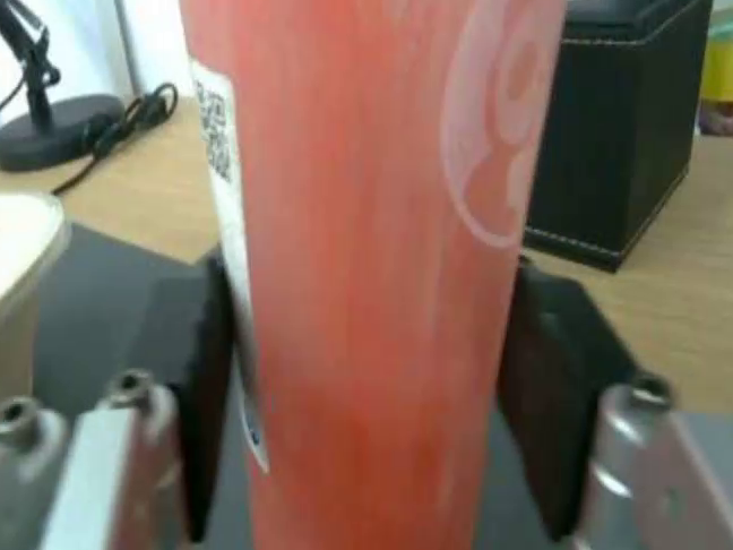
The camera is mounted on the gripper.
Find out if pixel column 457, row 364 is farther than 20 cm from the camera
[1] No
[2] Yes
1
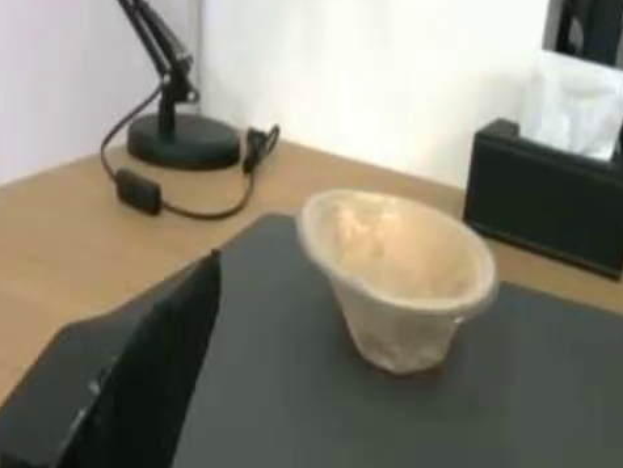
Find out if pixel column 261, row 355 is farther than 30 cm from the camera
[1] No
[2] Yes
2
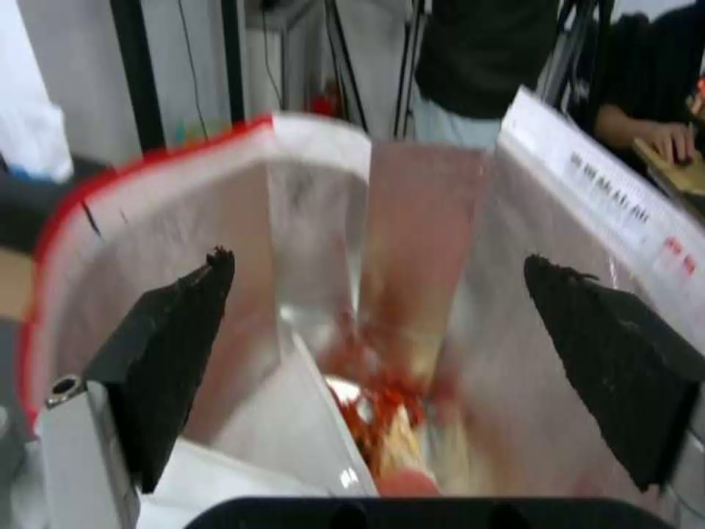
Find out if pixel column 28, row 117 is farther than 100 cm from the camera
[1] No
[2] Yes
1
